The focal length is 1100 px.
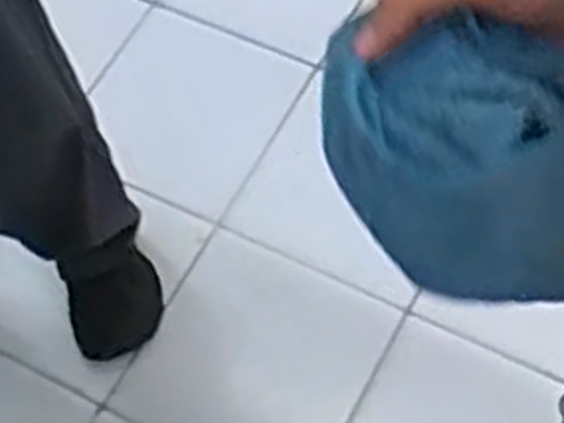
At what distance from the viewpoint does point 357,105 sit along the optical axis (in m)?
0.445

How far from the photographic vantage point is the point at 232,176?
1.634m

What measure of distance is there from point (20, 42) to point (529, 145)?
2.453 ft

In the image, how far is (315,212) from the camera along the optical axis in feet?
5.256

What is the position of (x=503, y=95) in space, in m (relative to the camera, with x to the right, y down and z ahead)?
(0.095, -0.049, 0.467)

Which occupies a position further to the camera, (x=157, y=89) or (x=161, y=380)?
(x=157, y=89)

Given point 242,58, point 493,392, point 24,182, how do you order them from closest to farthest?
point 24,182 < point 493,392 < point 242,58

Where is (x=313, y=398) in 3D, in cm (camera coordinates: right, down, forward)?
(4.2, 24.9, 145.8)

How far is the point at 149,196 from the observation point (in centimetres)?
161.2

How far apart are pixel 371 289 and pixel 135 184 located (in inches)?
15.14

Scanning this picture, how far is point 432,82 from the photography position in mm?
457

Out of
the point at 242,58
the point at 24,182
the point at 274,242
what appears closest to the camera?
the point at 24,182

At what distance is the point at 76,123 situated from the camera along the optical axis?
4.050ft

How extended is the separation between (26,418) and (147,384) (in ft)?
0.530

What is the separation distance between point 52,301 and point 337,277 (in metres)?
0.397

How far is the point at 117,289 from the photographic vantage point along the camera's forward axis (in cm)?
153.4

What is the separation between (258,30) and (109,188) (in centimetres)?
55.7

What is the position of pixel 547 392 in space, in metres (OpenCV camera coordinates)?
(0.345, 0.236, 1.417)

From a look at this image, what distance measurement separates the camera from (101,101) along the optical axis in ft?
5.587

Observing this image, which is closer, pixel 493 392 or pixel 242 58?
pixel 493 392

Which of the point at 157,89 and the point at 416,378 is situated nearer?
the point at 416,378

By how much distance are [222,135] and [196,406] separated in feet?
1.441

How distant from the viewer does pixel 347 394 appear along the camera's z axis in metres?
1.454
